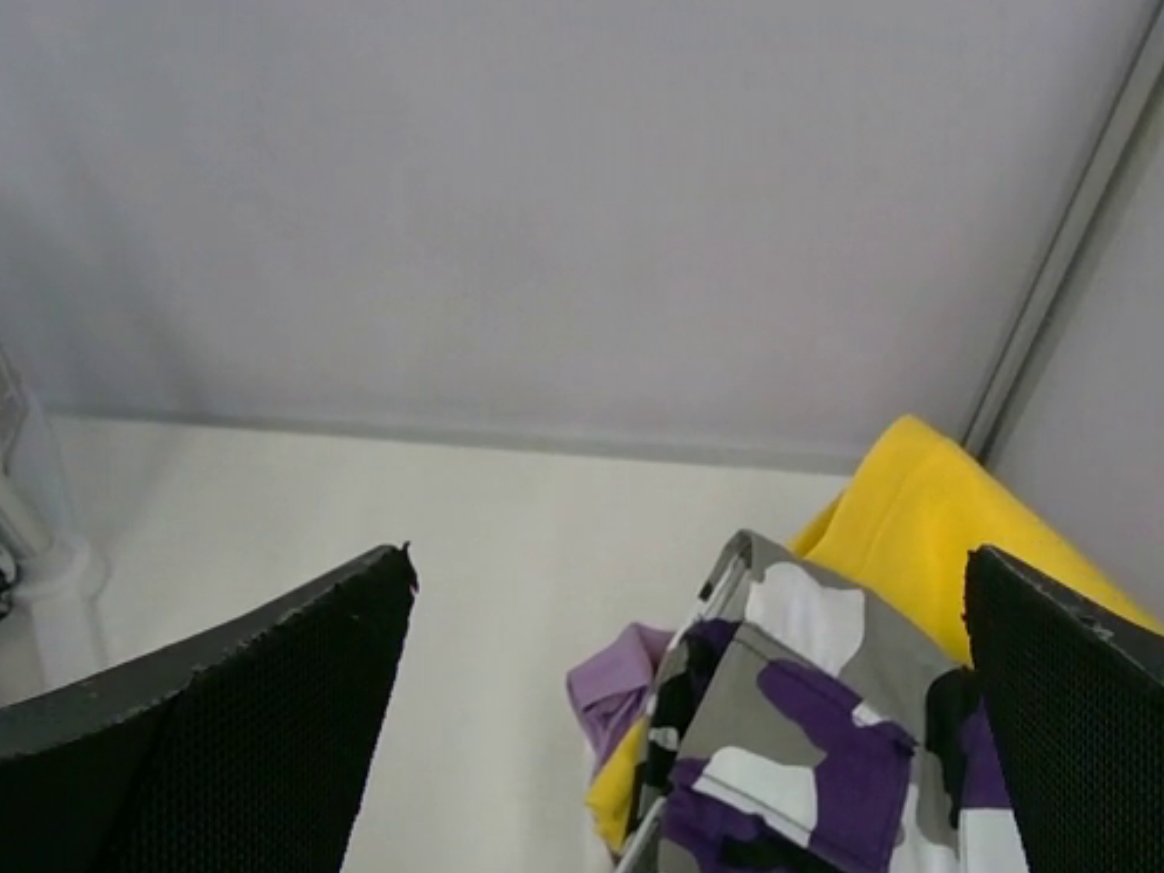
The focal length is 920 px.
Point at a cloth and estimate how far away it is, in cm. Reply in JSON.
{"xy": [607, 684], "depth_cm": 39.5}
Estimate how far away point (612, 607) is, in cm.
66.9
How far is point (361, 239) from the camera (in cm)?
64.6
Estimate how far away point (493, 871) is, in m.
0.54
